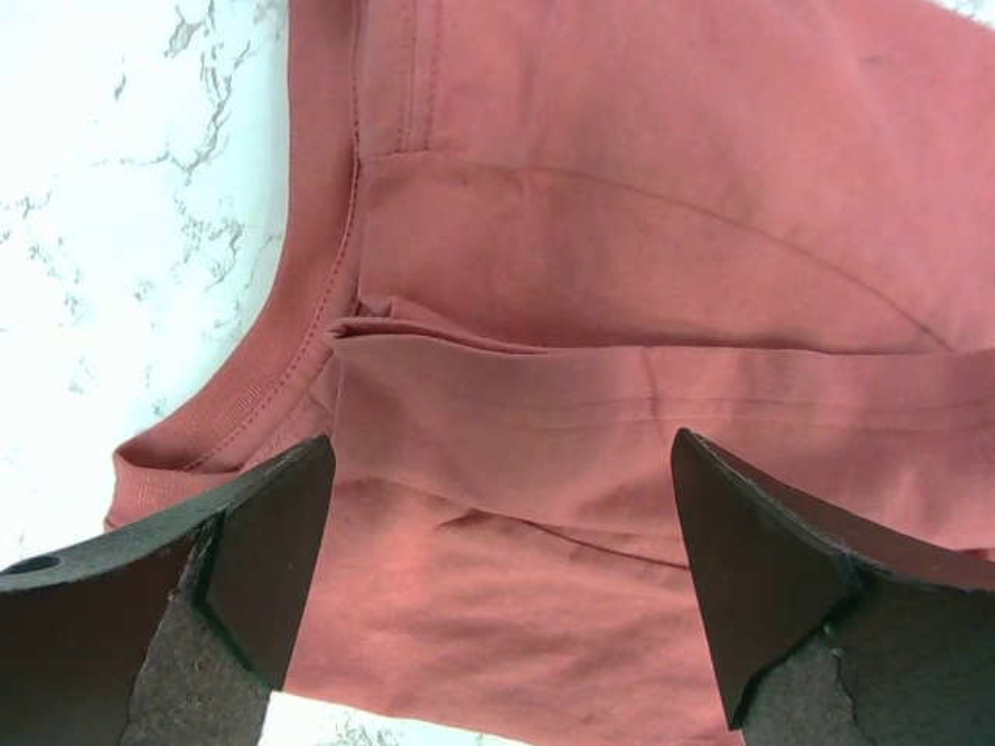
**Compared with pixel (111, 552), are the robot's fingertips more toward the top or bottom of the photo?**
Top

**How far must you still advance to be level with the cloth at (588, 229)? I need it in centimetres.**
5.9 centimeters

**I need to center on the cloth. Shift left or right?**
Right

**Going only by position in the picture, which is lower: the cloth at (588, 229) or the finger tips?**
The finger tips

